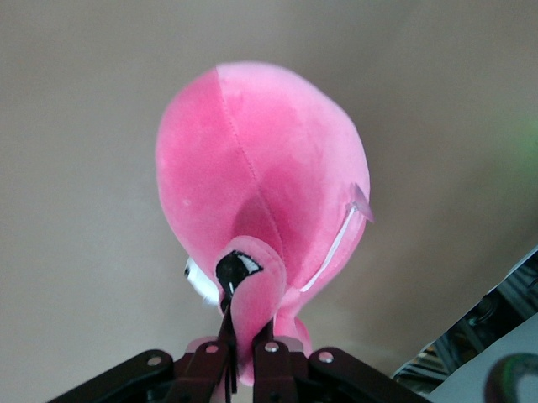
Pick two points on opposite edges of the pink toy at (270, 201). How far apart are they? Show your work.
Physical span ≈ 14.8 cm
Opposite edges: (205, 73), (317, 292)
Span in pixels = √((317 − 205)² + (292 − 73)²) = 246 px
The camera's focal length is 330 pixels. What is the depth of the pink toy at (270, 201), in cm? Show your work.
Depth = focal length × physical span / span in pixels = 330 × 14.8 / 246 = 19.9 cm
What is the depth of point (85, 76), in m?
0.486
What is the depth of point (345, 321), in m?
0.813
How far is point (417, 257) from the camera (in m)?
0.716
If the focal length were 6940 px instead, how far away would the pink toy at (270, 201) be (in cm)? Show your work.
Depth = focal length × physical span / span in pixels = 6940 × 14.8 / 246 = 417.5 cm
